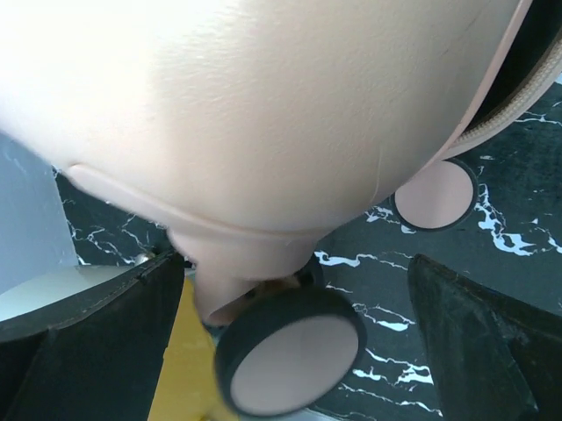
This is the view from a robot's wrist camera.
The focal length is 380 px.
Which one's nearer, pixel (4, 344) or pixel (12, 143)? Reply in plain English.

That's pixel (4, 344).

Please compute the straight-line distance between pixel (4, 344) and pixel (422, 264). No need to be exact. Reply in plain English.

Straight line: 12 centimeters.

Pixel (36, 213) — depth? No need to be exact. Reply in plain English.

The camera is 47 centimeters from pixel (36, 213).

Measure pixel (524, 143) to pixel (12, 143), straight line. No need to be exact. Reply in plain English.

They're about 50 centimeters apart.

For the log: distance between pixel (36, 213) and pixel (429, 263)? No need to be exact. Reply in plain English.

Best guess: 48 centimeters.

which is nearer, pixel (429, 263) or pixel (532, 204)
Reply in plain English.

Pixel (429, 263) is closer.

